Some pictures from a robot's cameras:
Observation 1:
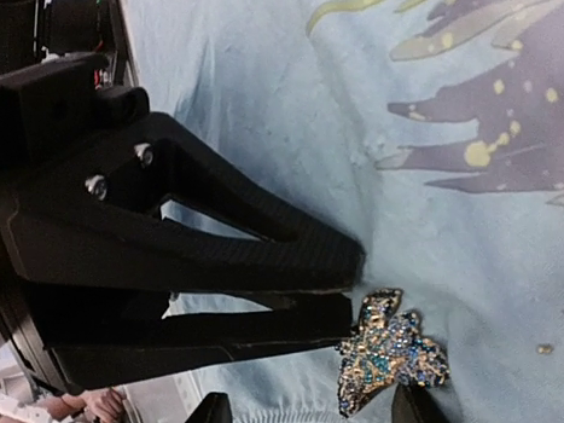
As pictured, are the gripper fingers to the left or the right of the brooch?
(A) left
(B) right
(A)
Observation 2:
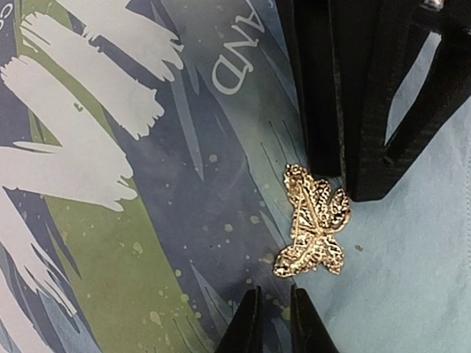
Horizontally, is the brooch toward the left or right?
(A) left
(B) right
(B)
